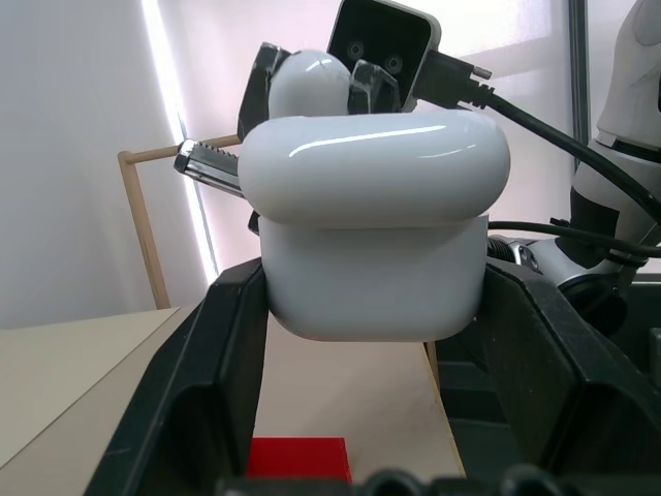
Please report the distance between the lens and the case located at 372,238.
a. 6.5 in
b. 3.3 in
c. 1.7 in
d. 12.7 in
b. 3.3 in
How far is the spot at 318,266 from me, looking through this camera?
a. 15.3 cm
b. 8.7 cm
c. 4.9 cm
b. 8.7 cm
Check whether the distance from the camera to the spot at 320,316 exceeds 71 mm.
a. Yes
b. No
a. Yes
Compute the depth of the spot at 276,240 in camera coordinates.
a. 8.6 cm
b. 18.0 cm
a. 8.6 cm
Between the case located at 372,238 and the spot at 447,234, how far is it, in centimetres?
1.5 cm
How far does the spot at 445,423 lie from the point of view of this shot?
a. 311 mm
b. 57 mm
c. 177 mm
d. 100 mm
a. 311 mm
